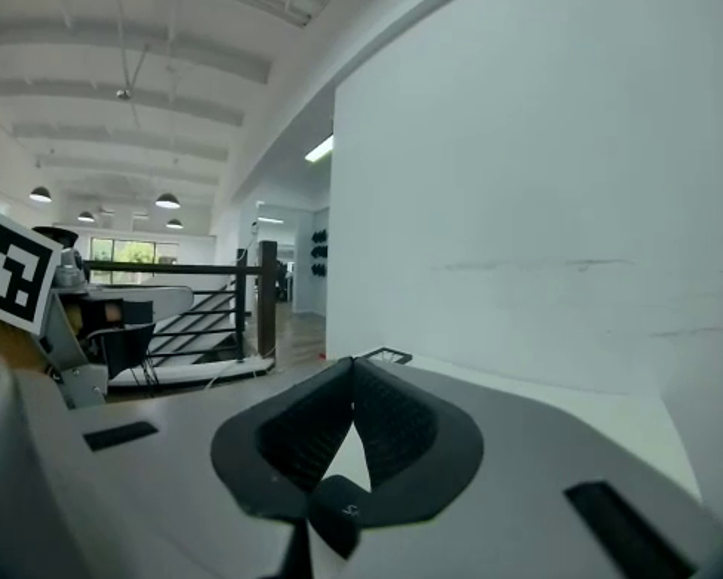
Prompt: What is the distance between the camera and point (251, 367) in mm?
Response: About 1949 mm.

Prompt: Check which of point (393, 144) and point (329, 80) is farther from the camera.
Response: Point (329, 80).

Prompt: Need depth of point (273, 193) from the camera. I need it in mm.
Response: About 3995 mm.

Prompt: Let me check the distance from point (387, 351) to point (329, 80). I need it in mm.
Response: About 1455 mm.

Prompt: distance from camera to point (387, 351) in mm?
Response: About 713 mm.

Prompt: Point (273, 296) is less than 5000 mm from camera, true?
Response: Yes.

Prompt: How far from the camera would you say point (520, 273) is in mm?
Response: About 480 mm.

